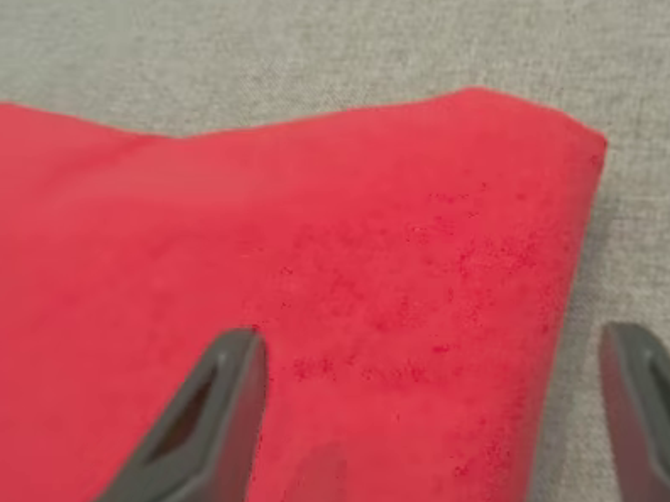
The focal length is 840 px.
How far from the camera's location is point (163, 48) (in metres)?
0.25

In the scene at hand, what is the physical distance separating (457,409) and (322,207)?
0.166 feet

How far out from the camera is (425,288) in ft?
0.47

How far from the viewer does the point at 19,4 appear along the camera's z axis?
30.6 centimetres

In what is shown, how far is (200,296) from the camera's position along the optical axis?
159 millimetres

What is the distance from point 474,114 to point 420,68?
0.04m

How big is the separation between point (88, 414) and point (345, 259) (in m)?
0.05

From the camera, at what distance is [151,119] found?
0.736 feet

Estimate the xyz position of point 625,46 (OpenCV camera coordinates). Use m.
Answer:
(0.063, -0.044, 0.179)

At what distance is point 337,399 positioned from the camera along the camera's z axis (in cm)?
13.8

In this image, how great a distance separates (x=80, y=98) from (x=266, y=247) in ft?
0.36

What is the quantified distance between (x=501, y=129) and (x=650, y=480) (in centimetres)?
8.6

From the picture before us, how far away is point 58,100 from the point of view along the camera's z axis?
247 mm

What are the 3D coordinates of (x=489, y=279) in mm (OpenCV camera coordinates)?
(26, 5, 139)

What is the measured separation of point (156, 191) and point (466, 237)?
6.9 centimetres

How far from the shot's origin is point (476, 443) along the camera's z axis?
0.12m

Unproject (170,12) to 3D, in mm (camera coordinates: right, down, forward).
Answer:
(-49, -72, 259)

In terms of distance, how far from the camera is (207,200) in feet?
0.56
